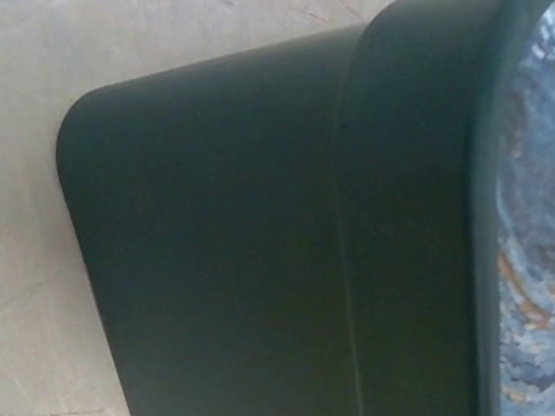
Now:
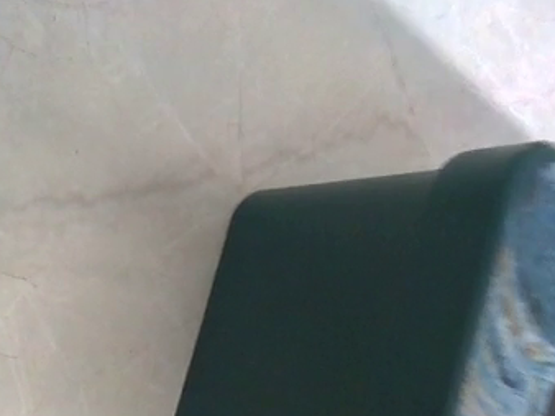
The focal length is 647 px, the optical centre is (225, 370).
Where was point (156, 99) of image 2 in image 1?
out of view
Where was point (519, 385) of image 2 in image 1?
moved
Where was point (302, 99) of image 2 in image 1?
out of view
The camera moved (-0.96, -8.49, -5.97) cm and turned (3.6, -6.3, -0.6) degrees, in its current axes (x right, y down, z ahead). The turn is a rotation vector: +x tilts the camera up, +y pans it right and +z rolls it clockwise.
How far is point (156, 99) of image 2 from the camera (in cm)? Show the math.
Match in image 1: out of view, so can't triangulate
Depth ≈ 14.4 cm
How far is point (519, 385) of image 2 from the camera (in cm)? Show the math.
Match in image 1: it moved, so can't triangulate
Depth ≈ 10.8 cm
